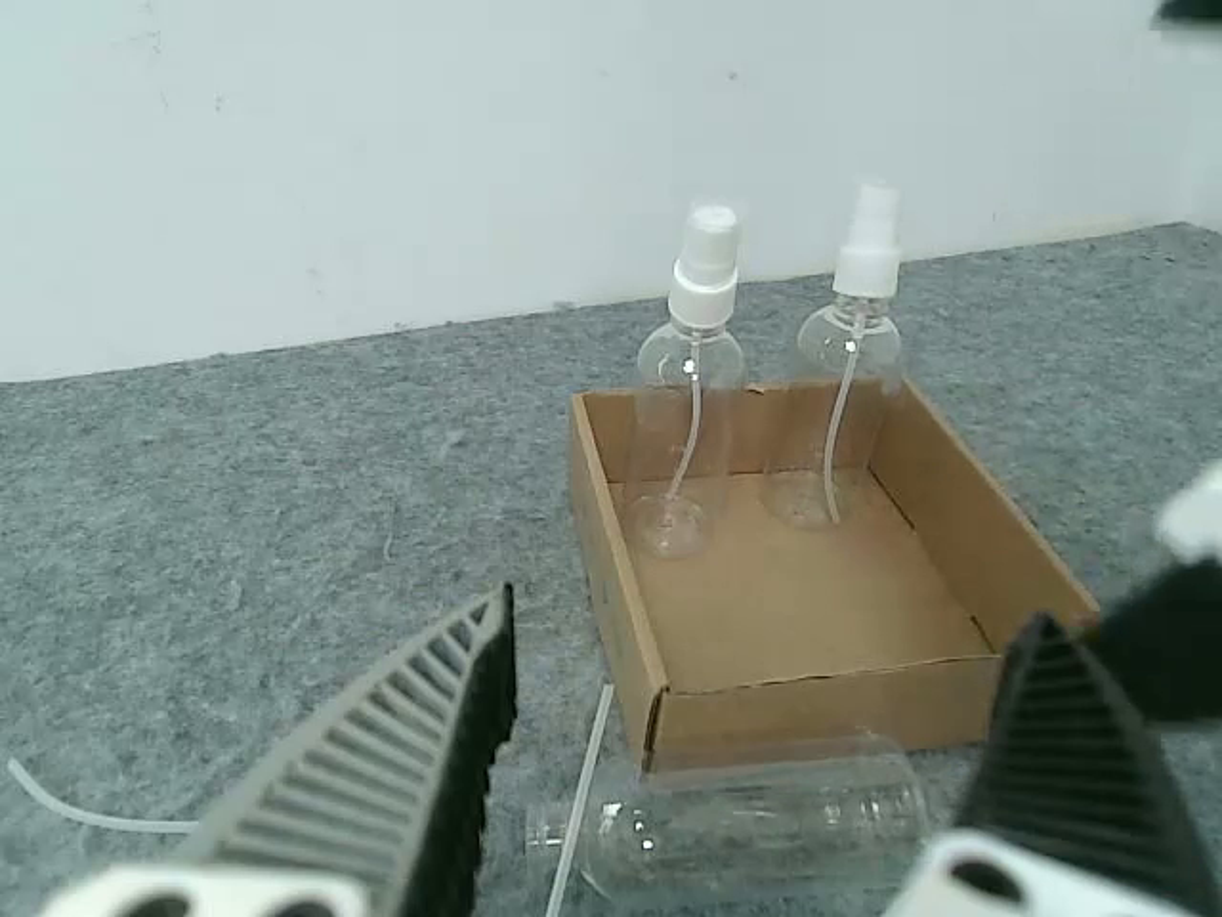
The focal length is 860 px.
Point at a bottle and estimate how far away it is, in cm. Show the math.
Position in the image: (846, 373)
Edge pixels: (808, 527), (891, 189)
Apparent size = sqrt((891 - 808)**2 + (527 - 189)**2) = 348 px
True size ~ 15.9 cm
Depth = focal length * true size / apparent size = 860 * 15.9 / 348 = 39.3 cm
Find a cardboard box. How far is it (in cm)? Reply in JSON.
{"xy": [787, 635], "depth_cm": 36.3}
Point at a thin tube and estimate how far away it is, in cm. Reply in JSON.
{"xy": [608, 692], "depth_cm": 33.0}
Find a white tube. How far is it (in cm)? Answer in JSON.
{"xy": [138, 826], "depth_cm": 28.2}
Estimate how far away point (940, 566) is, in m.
0.40
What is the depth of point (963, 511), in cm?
38.0
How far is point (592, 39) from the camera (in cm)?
49.2
